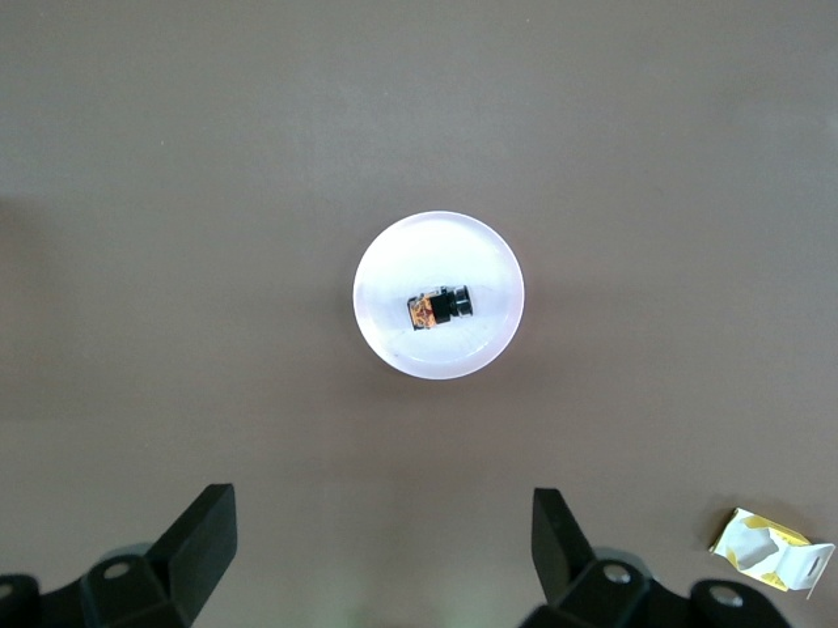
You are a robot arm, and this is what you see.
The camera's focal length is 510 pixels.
How much is the width of the plate?
187mm
If you stretched a string from the plate at (428, 251) straight to the box at (769, 552), how long would it be?
556mm
